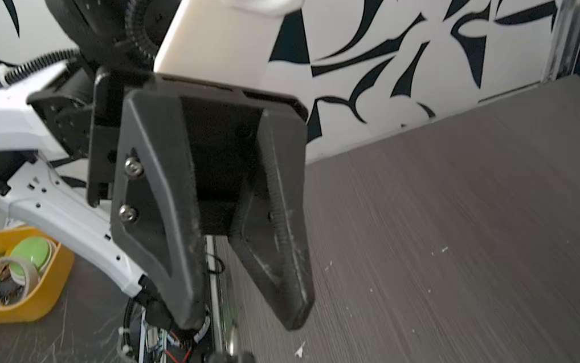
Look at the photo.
**Question:** Determine the additional camera distance of the spot at pixel (540,332) over the spot at pixel (74,70). Answer in cm. No need to be exact.
**Answer:** 25 centimeters.

**Question:** Need depth of the spot at pixel (493,28) from the camera. Answer in cm. No need to be exact.
**Answer:** 76 centimeters.

**Question:** Quick one: depth of the spot at pixel (440,298), in cm? No need to be exact.
**Answer:** 55 centimeters.

